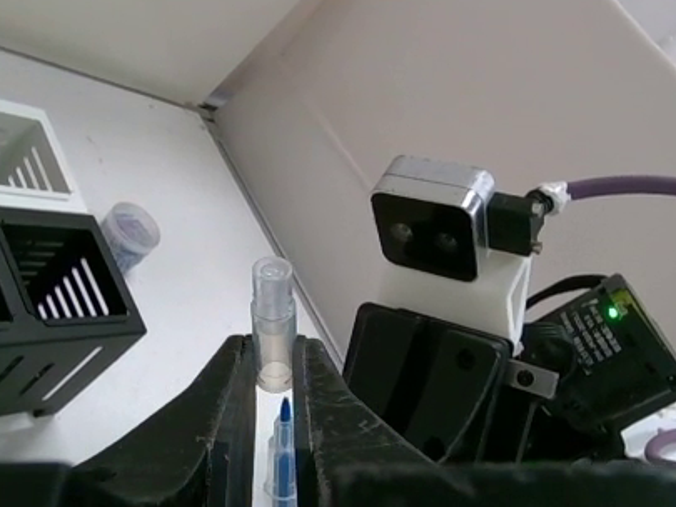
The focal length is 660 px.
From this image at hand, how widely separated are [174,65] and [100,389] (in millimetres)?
549

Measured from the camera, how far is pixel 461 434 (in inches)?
8.62

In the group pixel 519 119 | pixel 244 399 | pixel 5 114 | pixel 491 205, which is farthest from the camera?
pixel 519 119

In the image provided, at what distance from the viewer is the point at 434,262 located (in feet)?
0.84

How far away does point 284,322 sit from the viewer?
0.449 ft

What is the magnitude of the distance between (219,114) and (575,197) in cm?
93.7

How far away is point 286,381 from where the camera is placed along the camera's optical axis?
133mm

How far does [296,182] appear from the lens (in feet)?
3.38

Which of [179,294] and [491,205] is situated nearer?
[491,205]

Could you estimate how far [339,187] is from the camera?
0.99m

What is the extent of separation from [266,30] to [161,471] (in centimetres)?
97.7

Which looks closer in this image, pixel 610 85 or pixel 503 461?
pixel 503 461

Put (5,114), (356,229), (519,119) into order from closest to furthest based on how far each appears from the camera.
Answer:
(5,114), (519,119), (356,229)

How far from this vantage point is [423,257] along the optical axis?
257 mm

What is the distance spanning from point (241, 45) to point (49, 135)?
1.731 feet

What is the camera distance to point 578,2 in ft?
2.69

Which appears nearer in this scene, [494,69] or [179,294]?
[179,294]

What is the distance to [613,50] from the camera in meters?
0.80

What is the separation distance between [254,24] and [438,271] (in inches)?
31.22

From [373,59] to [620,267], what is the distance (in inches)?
17.77

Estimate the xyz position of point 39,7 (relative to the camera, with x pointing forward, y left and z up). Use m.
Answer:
(0.751, 0.349, 0.288)

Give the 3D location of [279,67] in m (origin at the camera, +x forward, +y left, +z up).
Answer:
(1.064, 0.096, 0.301)

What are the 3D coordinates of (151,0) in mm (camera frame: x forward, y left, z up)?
(824, 237, 320)
